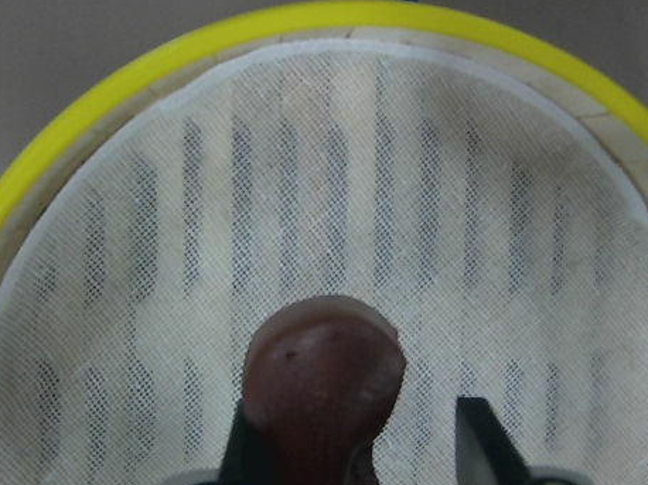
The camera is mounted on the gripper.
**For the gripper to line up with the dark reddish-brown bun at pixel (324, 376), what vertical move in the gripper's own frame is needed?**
Up 2.4 centimeters

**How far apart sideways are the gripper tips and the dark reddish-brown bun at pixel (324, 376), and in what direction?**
Left 1.0 centimeters

